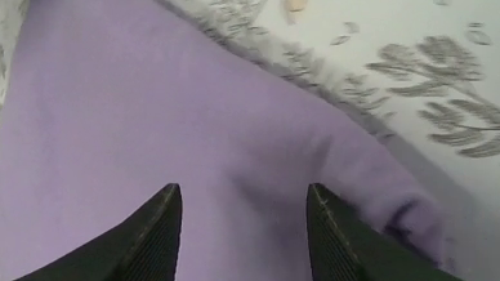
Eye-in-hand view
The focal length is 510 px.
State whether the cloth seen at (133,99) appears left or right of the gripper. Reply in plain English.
The cloth seen at (133,99)? left.
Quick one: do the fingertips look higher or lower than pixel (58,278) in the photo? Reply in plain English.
In the photo, the fingertips appear higher than pixel (58,278).
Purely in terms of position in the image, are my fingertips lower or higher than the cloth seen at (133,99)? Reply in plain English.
The fingertips are lower in the image.
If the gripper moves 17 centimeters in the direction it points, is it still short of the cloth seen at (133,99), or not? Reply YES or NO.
NO.
